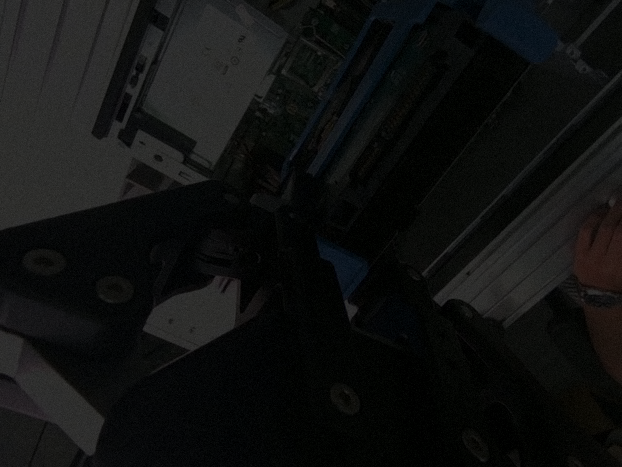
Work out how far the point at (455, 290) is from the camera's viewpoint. Around 62.5 centimeters.
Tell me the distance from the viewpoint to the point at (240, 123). Around 33.9 centimeters.
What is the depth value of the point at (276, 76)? Around 44.0 centimeters.
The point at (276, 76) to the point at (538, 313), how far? Around 182.0 centimeters.
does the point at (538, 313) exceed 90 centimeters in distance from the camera Yep.
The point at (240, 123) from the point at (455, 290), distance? Around 45.6 centimeters.
